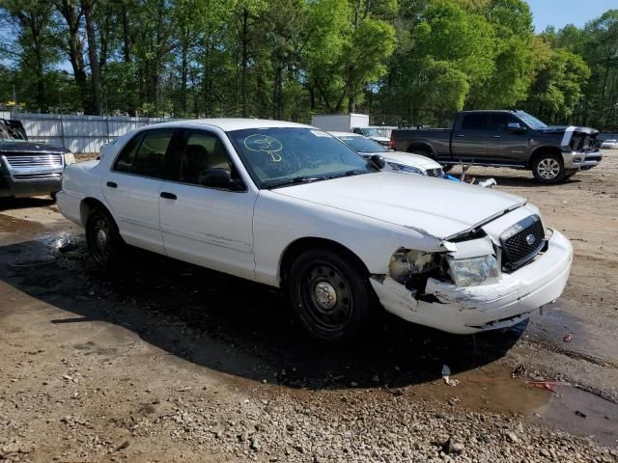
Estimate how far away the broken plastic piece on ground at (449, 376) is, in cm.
332.1
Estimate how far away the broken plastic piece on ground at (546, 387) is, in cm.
323.6
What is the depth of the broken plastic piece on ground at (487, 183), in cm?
549.6
